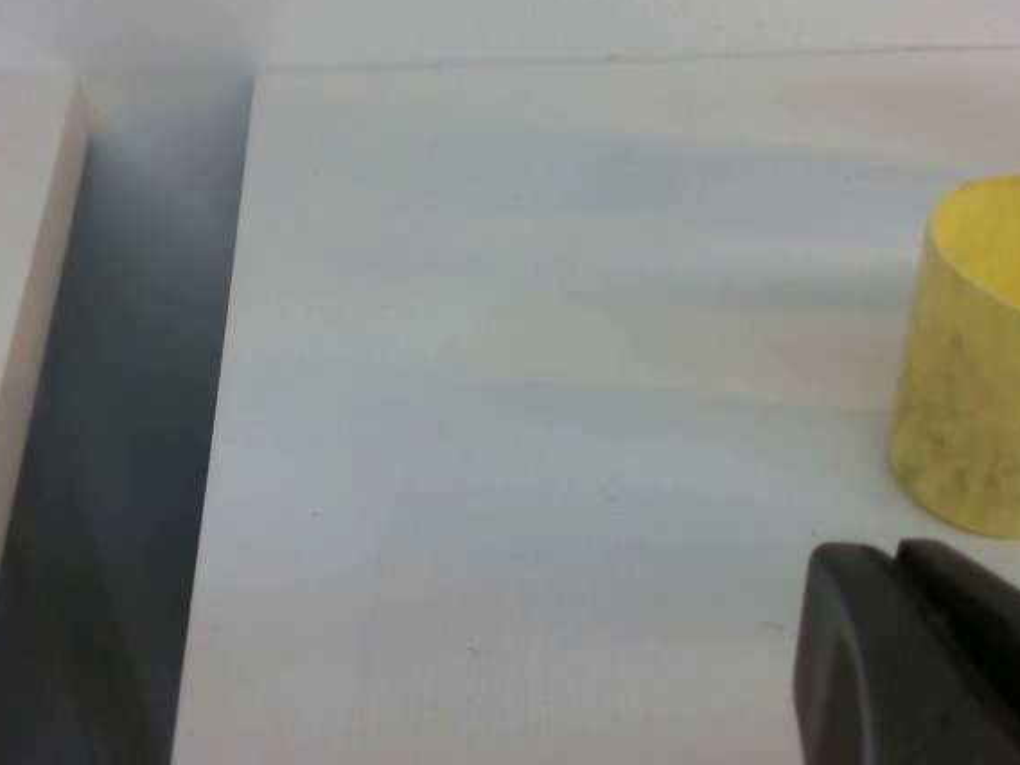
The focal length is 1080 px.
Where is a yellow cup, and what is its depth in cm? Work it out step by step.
Pixel: (979, 378)
Edge pixels: (965, 184), (965, 528)
Size in pixels = 528 − 184 = 344 px
Physical size ≈ 10.2 cm
Distance from the camera = focal length × physical size ÷ size in pixels = 1080 × 10.2 ÷ 344 = 32.0 cm
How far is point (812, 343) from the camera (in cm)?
40.7
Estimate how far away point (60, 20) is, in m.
0.581
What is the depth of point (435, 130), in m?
0.543
